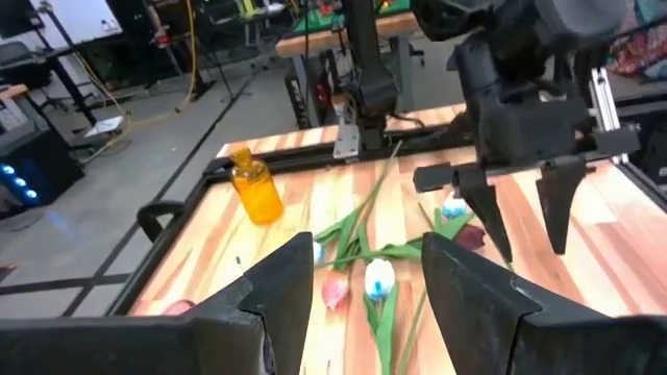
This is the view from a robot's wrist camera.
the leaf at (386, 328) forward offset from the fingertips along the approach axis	191 millimetres
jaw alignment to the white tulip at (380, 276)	41 millimetres right; 176 millimetres down
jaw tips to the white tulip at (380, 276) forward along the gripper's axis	244 millimetres
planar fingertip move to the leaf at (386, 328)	41 millimetres right; 205 millimetres down
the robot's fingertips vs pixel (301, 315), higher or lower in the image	higher
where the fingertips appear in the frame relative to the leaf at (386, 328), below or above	above
